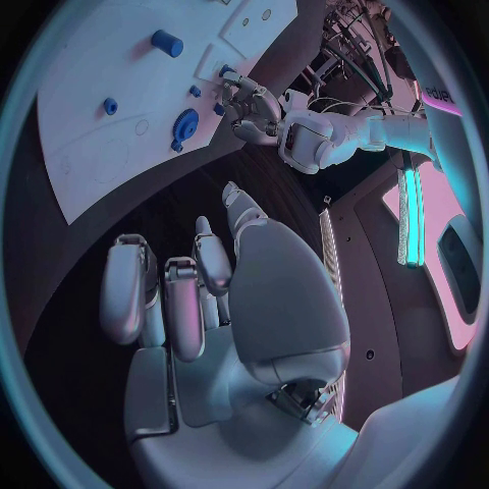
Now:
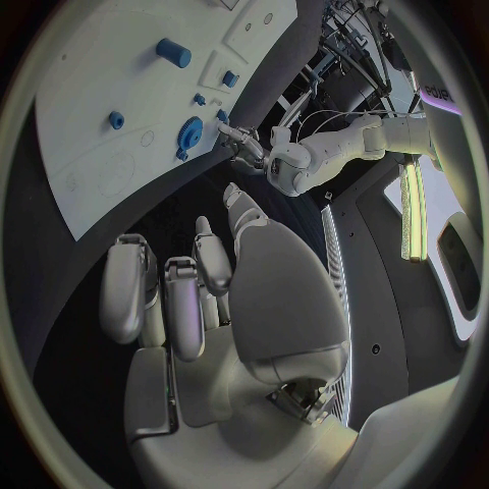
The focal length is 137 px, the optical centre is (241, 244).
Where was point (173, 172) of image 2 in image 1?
[168, 163]
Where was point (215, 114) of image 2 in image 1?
[212, 108]
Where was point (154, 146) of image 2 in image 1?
[148, 135]
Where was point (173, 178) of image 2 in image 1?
[169, 170]
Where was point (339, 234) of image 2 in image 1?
[336, 239]
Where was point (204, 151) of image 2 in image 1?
[200, 145]
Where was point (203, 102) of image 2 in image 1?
[198, 94]
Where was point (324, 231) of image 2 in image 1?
[322, 235]
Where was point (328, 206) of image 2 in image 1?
[326, 210]
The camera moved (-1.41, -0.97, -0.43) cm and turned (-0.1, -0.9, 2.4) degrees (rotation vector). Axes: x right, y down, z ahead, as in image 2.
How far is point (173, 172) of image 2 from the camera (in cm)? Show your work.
In image 1: (168, 163)
Lens distortion: too large to triangulate
Estimated depth ~ 29.8 cm
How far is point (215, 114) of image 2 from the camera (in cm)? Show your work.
In image 1: (212, 108)
Lens distortion: too large to triangulate
Estimated depth ~ 25.9 cm
